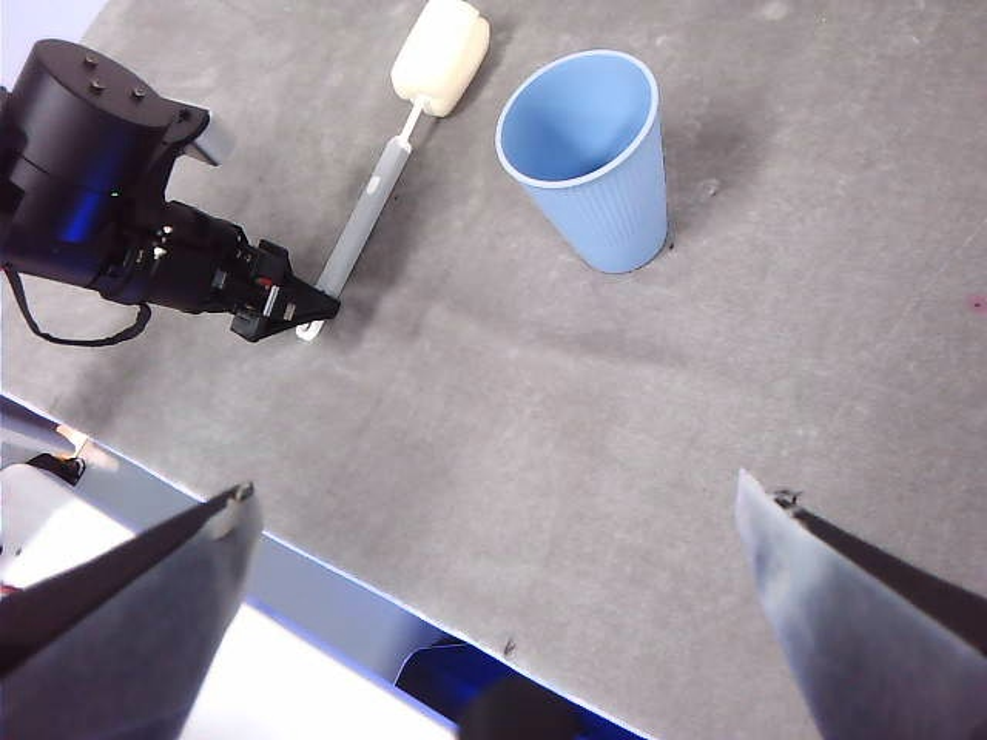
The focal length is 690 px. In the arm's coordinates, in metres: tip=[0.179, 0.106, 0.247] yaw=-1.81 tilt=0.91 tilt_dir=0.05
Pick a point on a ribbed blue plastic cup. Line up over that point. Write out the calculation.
Ribbed blue plastic cup: pixel (580, 127)
Going straight down, the gripper lands at: (668, 647)
Gap right in the picture ≈ -0.013 m
Gap up in the picture ≈ 0.263 m
Picture right, in the arm's axes = (cos(yaw), sin(yaw)) = (cos(-1.81), sin(-1.81)) = (-0.237, -0.972)
Picture up, in the arm's axes = (-sin(yaw), cos(yaw)) = (0.972, -0.237)
Move = gap right × picture right + gap up × picture up = -0.013 × (-0.237, -0.972) + 0.263 × (0.972, -0.237) = (0.259, -0.050) m
Goal = tip + move = (0.179, 0.106) + (0.259, -0.050) = (0.438, 0.056) m
Length of the move = √(0.259² + (-0.050)²) = 0.264 m
Lined up before moving (within 0.02 m)? 0.264 ≥ 0.02, so no
